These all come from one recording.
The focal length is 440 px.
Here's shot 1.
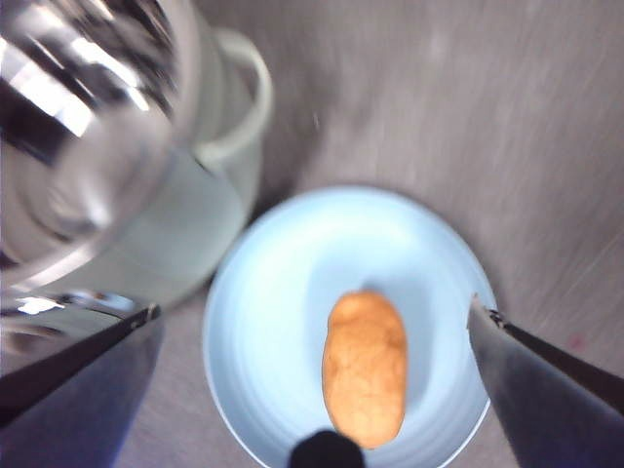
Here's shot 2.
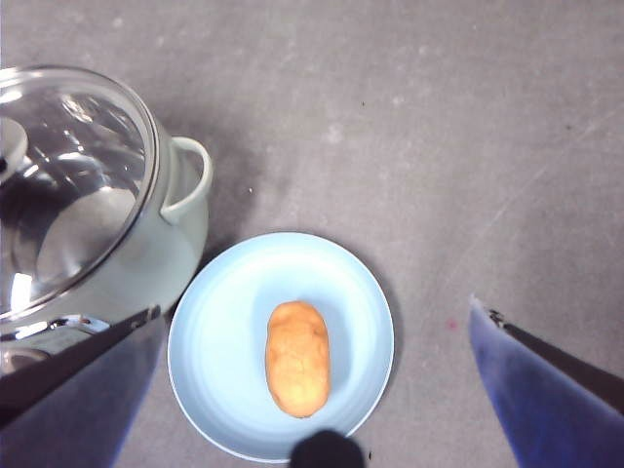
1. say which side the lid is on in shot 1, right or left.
Left.
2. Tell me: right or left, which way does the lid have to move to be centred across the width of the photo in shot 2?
Right.
